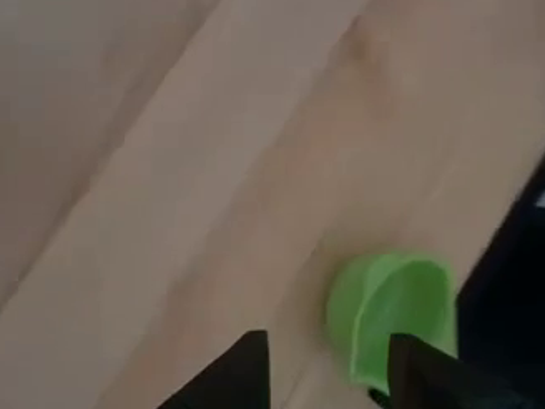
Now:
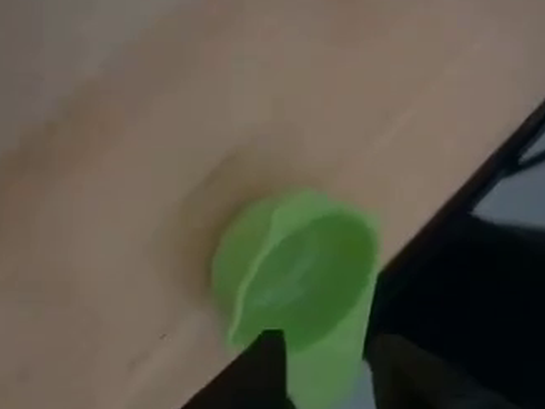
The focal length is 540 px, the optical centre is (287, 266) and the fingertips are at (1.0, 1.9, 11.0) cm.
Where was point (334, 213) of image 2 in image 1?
[408, 264]
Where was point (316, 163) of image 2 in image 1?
[389, 221]
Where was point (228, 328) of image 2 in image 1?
[349, 367]
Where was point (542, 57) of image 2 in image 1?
out of view
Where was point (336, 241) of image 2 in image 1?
[416, 279]
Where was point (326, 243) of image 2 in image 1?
[409, 282]
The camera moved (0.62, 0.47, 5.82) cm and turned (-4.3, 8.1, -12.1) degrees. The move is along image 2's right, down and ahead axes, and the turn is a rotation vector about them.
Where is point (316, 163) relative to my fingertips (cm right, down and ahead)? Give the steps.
Match in image 1: (389, 221)
Lens distortion: small
Corrected for the turn = (389, 221) rotated by (4.3, -8.1, 12.1) degrees = (324, 196)
Disparity in y = 196 - 163 = 33 px
Pixels from centre = 196 - 266 = -70 px
Depth = (focal length · move down - pixels from centre · move ahead) / disparity = (540 · 0.47 - (-70) · 5.82) / 33 = (253.8 - (-407.4)) / 33 = 661.2 / 33 = 20.0 cm
Right of the camera = (x - centre x) · depth / focal length = (316 - 287) · 20.0 / 540 = 1.1 cm
Down from the camera = (y - centre y) · depth / focal length = (163 - 266) · 20.0 / 540 = -3.8 cm
From the fingertips = (right, down, depth) - fingertips = (1.1, -3.8, 20.0) - (1.0, 1.9, 11.0) = (0.1, -5.7, 9.0) cm
Would the fingertips close on that exact spot? no
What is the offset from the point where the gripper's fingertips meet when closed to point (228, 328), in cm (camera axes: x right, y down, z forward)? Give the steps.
Match in image 1: (349, 367)
Lens distortion: small
Corrected for the turn = (349, 367) rotated by (4.3, -8.1, 12.1) degrees = (255, 328)
Disparity in x = 255 - 228 = 27 px
Pixels from centre = 255 - 287 = -32 px
Depth = (focal length · move right - pixels from centre · move ahead) / disparity = (540 · 0.62 - (-32) · 5.82) / 27 = (334.8 - (-186.24)) / 27 = 521.04 / 27 = 19.3 cm
Right of the camera = (x - centre x) · depth / focal length = (228 - 287) · 19.3 / 540 = -2.1 cm
Down from the camera = (y - centre y) · depth / focal length = (328 - 266) · 19.3 / 540 = 2.2 cm
From the fingertips = (right, down, depth) - fingertips = (-2.1, 2.2, 19.3) - (1.0, 1.9, 11.0) = (-3.1, 0.3, 8.3) cm
Would the fingertips close on that exact spot? no
